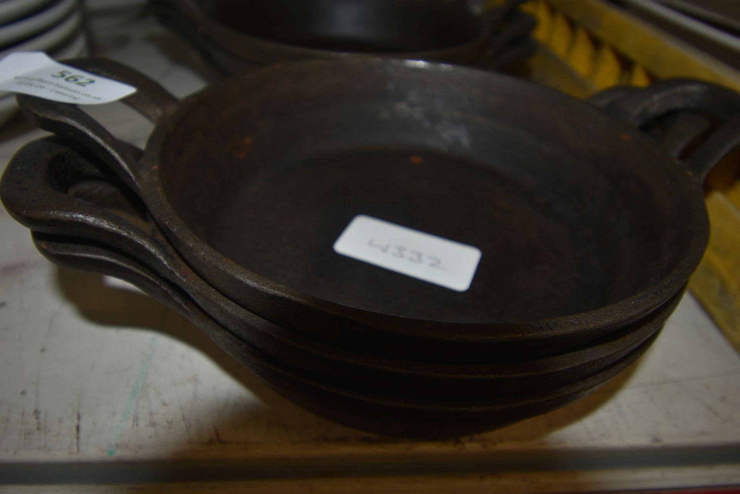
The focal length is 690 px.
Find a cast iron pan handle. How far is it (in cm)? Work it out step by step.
Position in the image: (89, 127)
Edge pixels: (23, 112), (169, 115)
Apparent size = √((169 − 23)² + (115 − 112)²) = 146 px
Actual size ≈ 3.7 cm
Depth = focal length × actual size / apparent size = 690 × 3.7 / 146 = 17.5 cm
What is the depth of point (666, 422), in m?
0.20
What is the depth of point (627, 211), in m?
0.22
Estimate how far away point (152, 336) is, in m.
0.21
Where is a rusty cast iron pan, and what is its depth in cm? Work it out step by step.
Position in the image: (74, 210)
Edge pixels: (2, 189), (572, 381)
Apparent size = √((572 − 2)² + (381 − 189)²) = 601 px
Actual size ≈ 13.3 cm
Depth = focal length × actual size / apparent size = 690 × 13.3 / 601 = 15.3 cm
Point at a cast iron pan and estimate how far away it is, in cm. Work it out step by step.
Position in the image: (331, 397)
Edge pixels: (37, 246), (588, 392)
Apparent size = √((588 − 37)² + (392 − 246)²) = 570 px
Actual size ≈ 12.9 cm
Depth = focal length × actual size / apparent size = 690 × 12.9 / 570 = 15.6 cm
